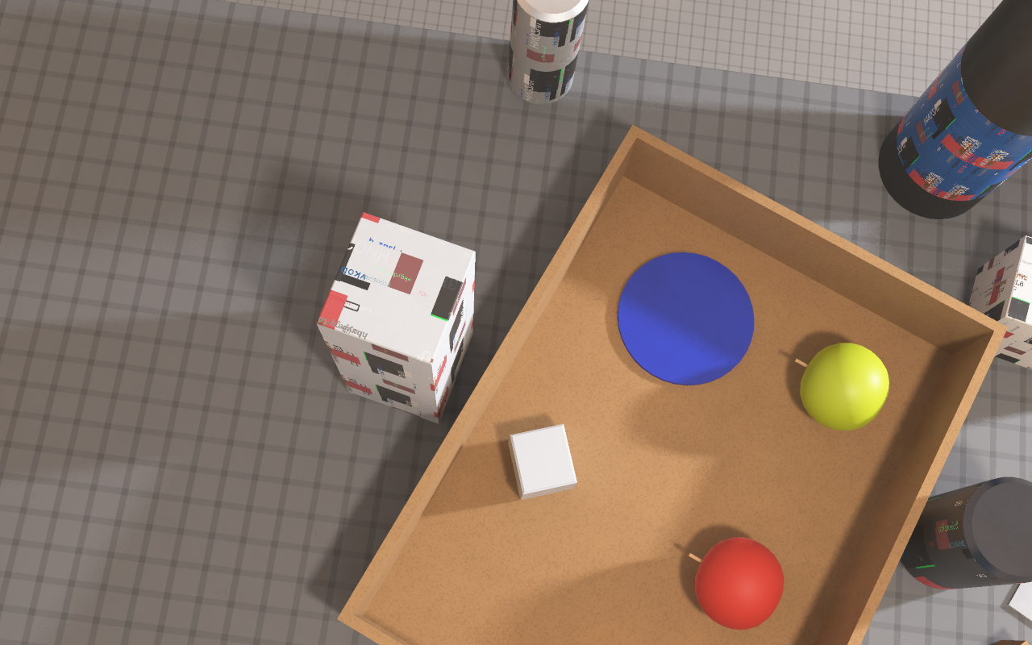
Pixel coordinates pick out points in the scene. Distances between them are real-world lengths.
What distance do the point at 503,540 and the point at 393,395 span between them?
13.2 cm

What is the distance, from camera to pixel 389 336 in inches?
25.39

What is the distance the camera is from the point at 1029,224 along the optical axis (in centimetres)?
89.1

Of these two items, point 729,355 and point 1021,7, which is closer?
point 1021,7

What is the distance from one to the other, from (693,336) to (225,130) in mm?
397

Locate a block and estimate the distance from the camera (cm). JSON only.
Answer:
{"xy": [542, 461], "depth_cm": 78.4}

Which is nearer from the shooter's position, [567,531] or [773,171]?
[567,531]

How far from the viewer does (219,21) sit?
0.91 m

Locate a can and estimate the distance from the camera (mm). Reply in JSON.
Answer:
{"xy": [974, 537], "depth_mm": 701}

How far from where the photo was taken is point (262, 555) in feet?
2.62

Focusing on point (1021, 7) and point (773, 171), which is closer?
point (1021, 7)

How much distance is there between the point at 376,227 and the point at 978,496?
411 millimetres

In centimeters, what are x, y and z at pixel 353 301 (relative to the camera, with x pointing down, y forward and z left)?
(-1.2, 64.9, 9.4)

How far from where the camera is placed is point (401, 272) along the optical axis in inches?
25.80

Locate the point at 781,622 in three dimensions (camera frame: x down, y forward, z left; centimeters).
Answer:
(21.3, 79.9, -18.9)

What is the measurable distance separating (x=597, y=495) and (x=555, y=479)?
50mm

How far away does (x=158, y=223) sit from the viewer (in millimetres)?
859

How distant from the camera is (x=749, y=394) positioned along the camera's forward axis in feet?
2.76

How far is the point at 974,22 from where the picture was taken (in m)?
1.82
